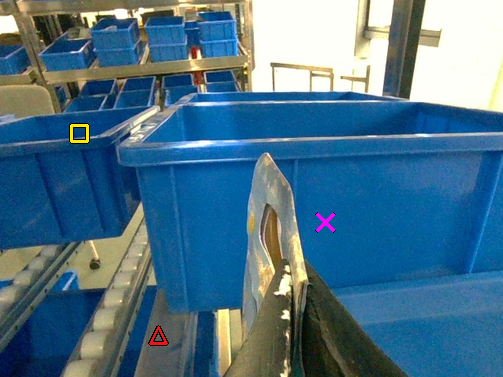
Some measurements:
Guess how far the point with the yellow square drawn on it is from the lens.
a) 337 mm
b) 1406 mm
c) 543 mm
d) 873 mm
d) 873 mm

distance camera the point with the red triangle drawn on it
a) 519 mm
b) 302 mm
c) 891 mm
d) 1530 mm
b) 302 mm

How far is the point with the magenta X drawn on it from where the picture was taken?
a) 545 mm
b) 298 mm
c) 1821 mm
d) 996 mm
b) 298 mm

